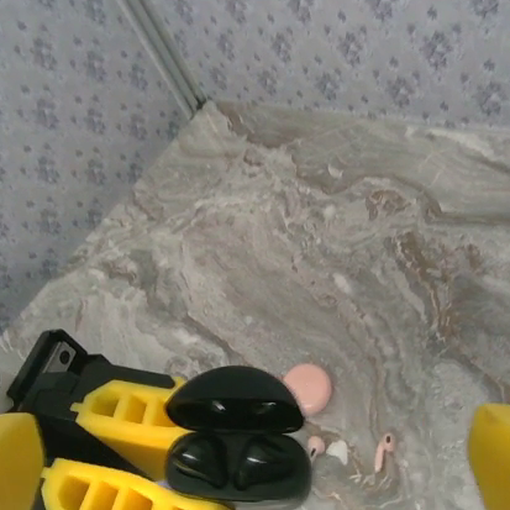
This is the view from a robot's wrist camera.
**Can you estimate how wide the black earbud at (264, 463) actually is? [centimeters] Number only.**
1.6

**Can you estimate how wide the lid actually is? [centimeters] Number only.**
2.2

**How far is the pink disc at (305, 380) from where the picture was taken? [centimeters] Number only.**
46.3

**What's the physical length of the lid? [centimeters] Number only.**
4.1

